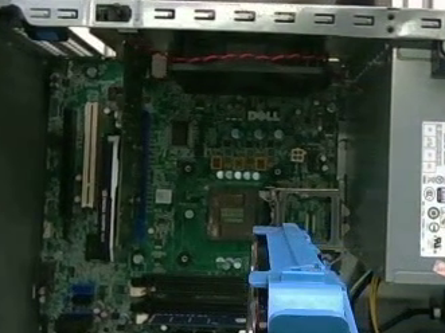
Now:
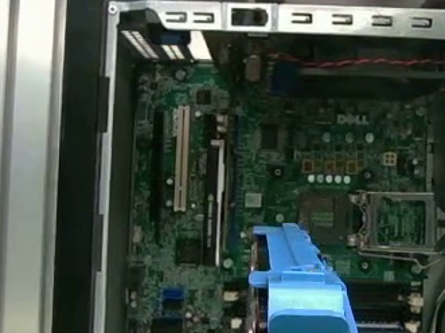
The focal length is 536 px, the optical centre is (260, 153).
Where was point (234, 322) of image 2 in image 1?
[140, 318]
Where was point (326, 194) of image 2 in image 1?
[236, 190]
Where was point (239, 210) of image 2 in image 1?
[149, 206]
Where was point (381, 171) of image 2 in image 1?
[291, 167]
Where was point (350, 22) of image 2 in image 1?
[212, 17]
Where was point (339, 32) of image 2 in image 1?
[202, 28]
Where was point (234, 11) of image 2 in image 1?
[98, 7]
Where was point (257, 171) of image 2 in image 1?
[167, 167]
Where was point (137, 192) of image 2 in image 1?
[49, 188]
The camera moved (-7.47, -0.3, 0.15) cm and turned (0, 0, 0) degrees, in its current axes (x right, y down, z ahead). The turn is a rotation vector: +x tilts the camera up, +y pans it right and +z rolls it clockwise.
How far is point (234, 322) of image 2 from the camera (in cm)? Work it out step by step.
Match in image 1: (140, 318)
Lens distortion: small
Without the rotation = (140, 318) rotated by (0, 0, 0) degrees = (140, 318)
Shift in x = 140 - 234 = -94 px
Pixels from centre = 140 - 260 = -120 px
Depth = (focal length * move right - pixels from centre * move ahead) / shift = (536 * (-7.47) - (-120) * 0.15) / (-94) = (-4003.92 - (-18)) / (-94) = -3985.92 / (-94) = 42.4 cm
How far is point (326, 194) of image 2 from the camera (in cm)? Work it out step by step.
Match in image 1: (236, 190)
Lens distortion: small
Without the rotation = (236, 190) rotated by (0, 0, 0) degrees = (236, 190)
Shift in x = 236 - 326 = -90 px
Pixels from centre = 236 - 260 = -24 px
Depth = (focal length * move right - pixels from centre * move ahead) / shift = (536 * (-7.47) - (-24) * 0.15) / (-90) = (-4003.92 - (-3.6)) / (-90) = -4000.32 / (-90) = 44.4 cm
